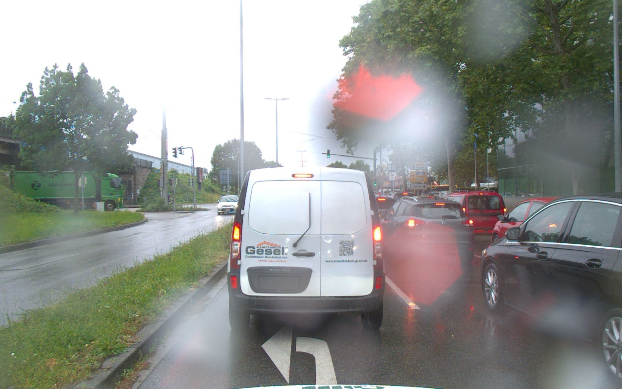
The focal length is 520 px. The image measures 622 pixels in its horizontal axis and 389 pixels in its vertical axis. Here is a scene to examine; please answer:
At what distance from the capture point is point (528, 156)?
43.2 metres

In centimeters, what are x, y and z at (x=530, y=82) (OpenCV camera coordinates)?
(747, -361, 1823)

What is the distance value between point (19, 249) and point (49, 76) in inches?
685

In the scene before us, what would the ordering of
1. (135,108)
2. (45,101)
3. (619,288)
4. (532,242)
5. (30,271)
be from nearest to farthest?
(619,288), (532,242), (30,271), (45,101), (135,108)

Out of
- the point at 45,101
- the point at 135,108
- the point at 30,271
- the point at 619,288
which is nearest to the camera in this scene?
the point at 619,288

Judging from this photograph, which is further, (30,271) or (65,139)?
(65,139)

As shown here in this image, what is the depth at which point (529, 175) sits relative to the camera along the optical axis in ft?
142

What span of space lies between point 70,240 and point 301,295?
1841 cm

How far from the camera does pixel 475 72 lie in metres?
21.2

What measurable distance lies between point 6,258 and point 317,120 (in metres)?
16.0

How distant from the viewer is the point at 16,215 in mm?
27994

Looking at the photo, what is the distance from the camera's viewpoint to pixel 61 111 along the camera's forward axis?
98.5 feet

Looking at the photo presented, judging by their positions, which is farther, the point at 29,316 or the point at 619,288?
the point at 29,316

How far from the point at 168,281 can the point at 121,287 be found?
68cm

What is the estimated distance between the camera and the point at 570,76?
714 inches

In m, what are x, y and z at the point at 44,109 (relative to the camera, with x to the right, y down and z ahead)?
(-15.81, -4.54, 30.46)

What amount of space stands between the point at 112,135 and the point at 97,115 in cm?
339

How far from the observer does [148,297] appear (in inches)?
234

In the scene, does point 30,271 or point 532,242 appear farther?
point 30,271

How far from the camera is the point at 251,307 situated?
5381 mm

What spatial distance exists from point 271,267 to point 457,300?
6991 millimetres

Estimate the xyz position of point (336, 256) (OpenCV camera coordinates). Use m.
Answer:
(0.21, 0.64, 5.45)

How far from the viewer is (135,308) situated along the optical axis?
235 inches
